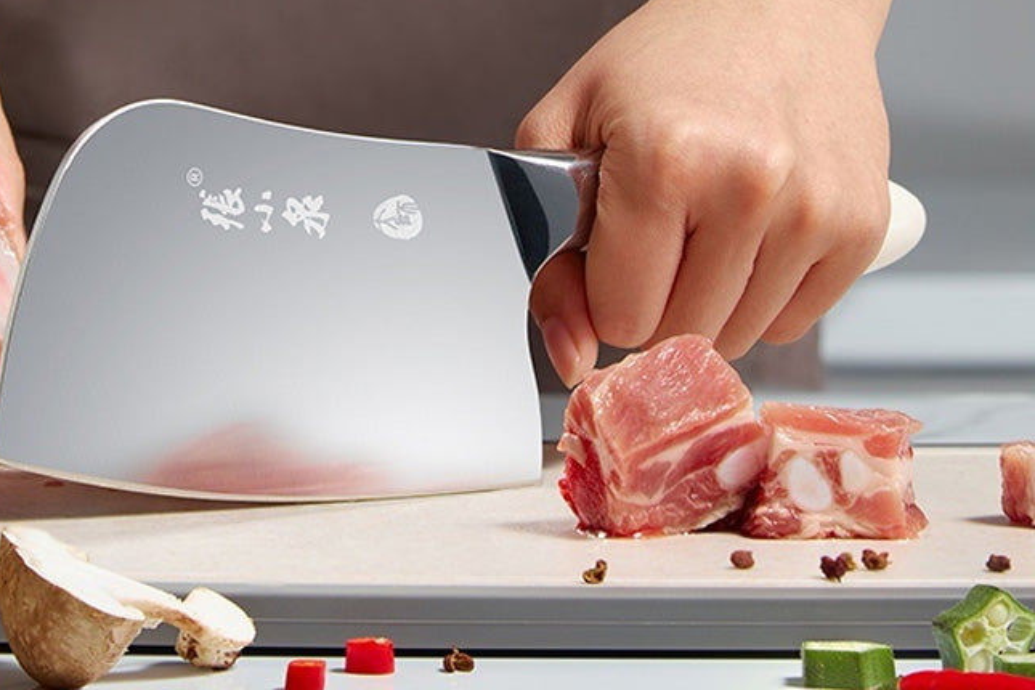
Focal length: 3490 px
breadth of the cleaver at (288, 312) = 119 mm
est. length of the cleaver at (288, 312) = 292 mm
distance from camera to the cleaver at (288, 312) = 1109 mm
